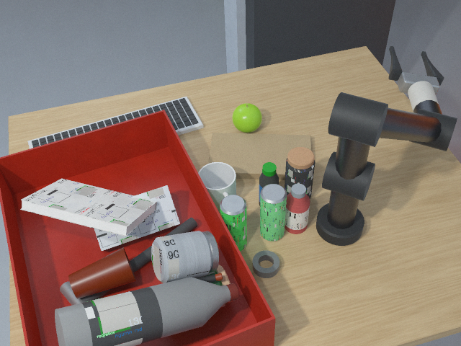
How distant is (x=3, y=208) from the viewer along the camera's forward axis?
3.670ft

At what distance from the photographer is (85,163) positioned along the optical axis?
1.326 m

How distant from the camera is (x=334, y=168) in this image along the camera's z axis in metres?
1.058

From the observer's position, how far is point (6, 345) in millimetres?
2046

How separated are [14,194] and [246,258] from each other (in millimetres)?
578

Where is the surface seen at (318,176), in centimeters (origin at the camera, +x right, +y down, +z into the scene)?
(21.1, 0.8, 131.6)

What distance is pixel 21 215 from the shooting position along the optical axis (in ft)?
4.121

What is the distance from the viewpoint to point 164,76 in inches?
123.90

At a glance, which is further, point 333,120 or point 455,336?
point 455,336

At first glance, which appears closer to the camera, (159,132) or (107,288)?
(107,288)

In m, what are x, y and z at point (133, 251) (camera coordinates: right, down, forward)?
(-0.207, 0.169, 1.178)

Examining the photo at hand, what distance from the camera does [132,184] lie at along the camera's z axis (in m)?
1.311

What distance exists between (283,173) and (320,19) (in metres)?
1.157

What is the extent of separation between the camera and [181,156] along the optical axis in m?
1.269

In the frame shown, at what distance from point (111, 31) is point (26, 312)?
9.120 ft

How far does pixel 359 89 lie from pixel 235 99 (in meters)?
0.349

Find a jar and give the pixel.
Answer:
[184,256]

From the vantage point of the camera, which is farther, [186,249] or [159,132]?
[159,132]
